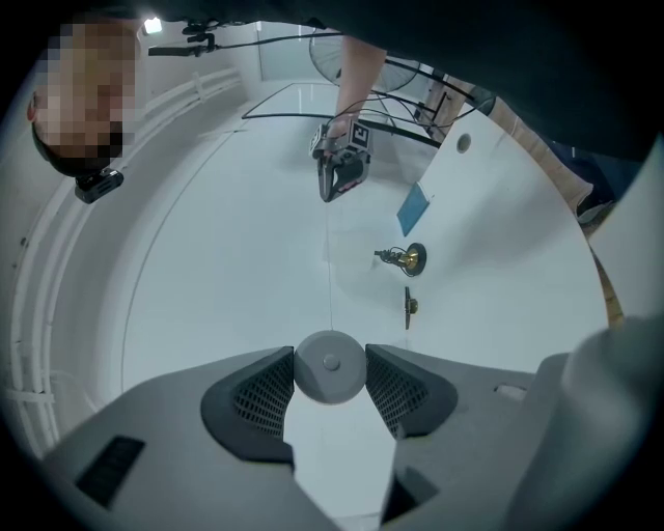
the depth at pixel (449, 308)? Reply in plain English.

From the lens, pixel (449, 308) is about 0.389 metres away.

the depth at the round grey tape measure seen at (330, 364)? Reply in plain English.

From the lens, the round grey tape measure seen at (330, 364) is about 0.095 metres away.

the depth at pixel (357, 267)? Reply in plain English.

From the lens, pixel (357, 267) is about 0.540 metres away.

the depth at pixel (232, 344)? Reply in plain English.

From the lens, pixel (232, 344) is about 0.501 metres away.

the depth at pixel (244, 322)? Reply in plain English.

From the lens, pixel (244, 322) is about 0.540 metres away.

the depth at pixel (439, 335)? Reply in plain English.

From the lens, pixel (439, 335) is about 0.409 metres away.

